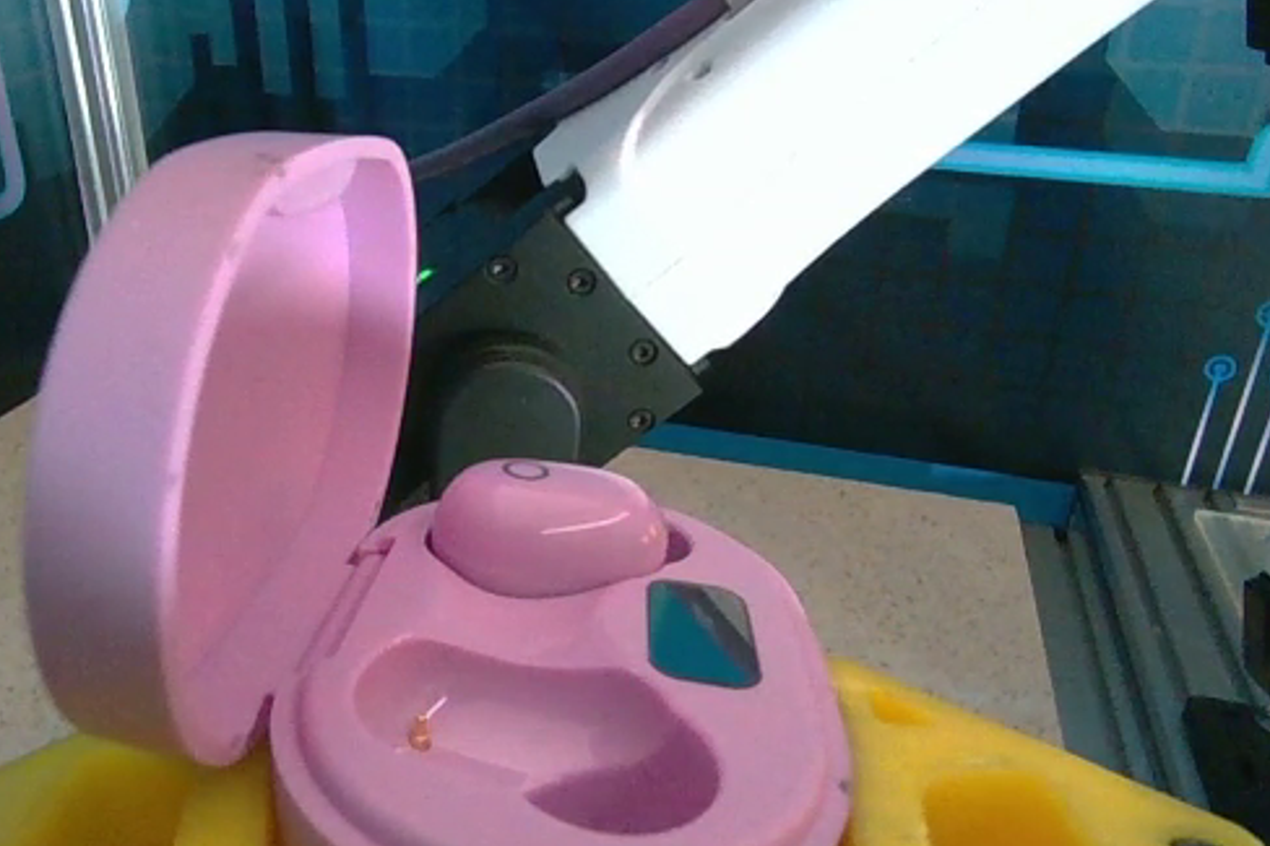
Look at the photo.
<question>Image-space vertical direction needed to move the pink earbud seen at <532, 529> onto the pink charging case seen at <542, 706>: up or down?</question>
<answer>Down.</answer>
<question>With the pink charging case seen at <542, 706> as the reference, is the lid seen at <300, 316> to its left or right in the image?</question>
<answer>Left.</answer>
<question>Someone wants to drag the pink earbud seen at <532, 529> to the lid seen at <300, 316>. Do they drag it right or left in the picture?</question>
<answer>Left.</answer>
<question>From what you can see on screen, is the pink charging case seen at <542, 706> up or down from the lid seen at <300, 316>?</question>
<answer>Down.</answer>
